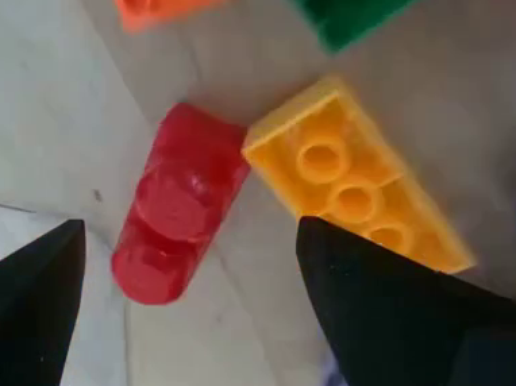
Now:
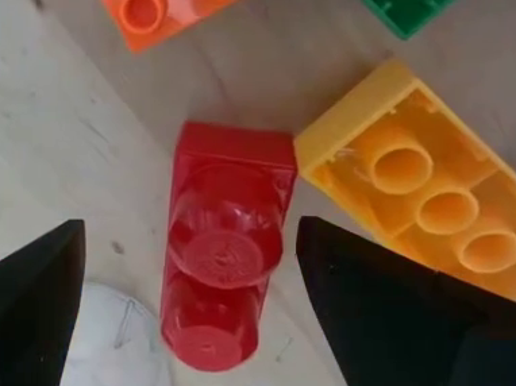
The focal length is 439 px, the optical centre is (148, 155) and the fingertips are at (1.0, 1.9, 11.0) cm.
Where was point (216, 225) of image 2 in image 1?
[176, 188]
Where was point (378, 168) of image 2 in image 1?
[305, 158]
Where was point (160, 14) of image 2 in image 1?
[149, 4]
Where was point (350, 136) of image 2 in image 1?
[284, 128]
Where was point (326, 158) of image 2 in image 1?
[262, 143]
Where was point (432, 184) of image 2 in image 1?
[346, 179]
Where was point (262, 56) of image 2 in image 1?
[232, 52]
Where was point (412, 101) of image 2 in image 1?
[334, 108]
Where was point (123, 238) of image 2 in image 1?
[103, 188]
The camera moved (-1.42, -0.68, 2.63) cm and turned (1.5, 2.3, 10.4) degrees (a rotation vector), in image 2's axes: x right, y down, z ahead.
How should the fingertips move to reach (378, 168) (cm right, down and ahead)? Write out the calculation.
Same point in image 1: (305, 158)
Lens distortion: small
Without the rotation = (305, 158) rotated by (-1.5, -2.3, -10.4) degrees = (284, 143)
Parallax in x = 284 - 378 = -94 px
Pixels from centre = 284 - 148 = 136 px
Depth = (focal length × move right - pixels from centre × move ahead) / parallax = (439 × (-1.42) - 136 × 2.63) / (-94) = (-623.38 - 357.68) / (-94) = -981.06 / (-94) = 10.4 cm
Right of the camera = (x - centre x) × depth / focal length = (378 - 148) × 10.4 / 439 = 5.4 cm
Down from the camera = (y - centre y) × depth / focal length = (168 - 155) × 10.4 / 439 = 0.3 cm
From the fingertips = (right, down, depth) - fingertips = (5.4, 0.3, 10.4) - (1.0, 1.9, 11.0) = (4.4, -1.6, -0.6) cm
Between the fingers? maybe
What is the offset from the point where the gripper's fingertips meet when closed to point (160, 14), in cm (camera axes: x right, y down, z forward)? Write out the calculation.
Same point in image 1: (149, 4)
Lens distortion: small
Without the rotation = (149, 4) rotated by (-1.5, -2.3, -10.4) degrees = (105, 20)
Parallax in x = 105 - 160 = -55 px
Pixels from centre = 105 - 148 = -43 px
Depth = (focal length × move right - pixels from centre × move ahead) / parallax = (439 × (-1.42) - (-43) × 2.63) / (-55) = (-623.38 - (-113.09)) / (-55) = -510.29 / (-55) = 9.3 cm
Right of the camera = (x - centre x) × depth / focal length = (160 - 148) × 9.3 / 439 = 0.3 cm
Down from the camera = (y - centre y) × depth / focal length = (14 - 155) × 9.3 / 439 = -3.0 cm
From the fingertips = (right, down, depth) - fingertips = (0.3, -3.0, 9.3) - (1.0, 1.9, 11.0) = (-0.7, -4.9, -1.7) cm
Between the fingers? no
